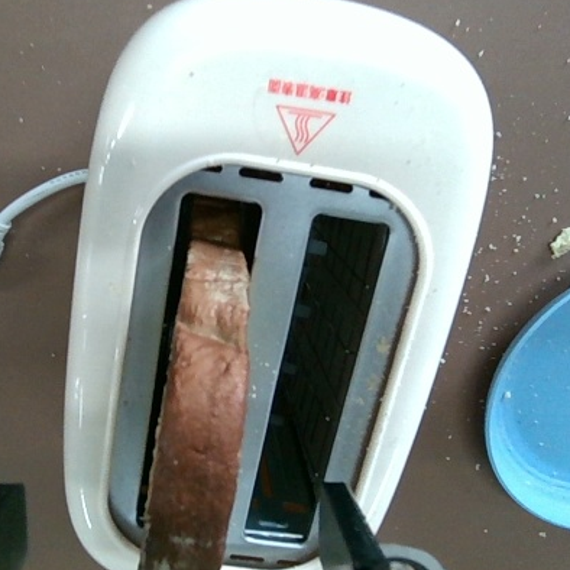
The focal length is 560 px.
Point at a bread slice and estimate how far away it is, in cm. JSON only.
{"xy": [201, 427], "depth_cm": 11.9}
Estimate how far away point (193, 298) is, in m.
0.145
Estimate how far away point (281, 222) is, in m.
0.175
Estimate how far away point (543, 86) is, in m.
0.312
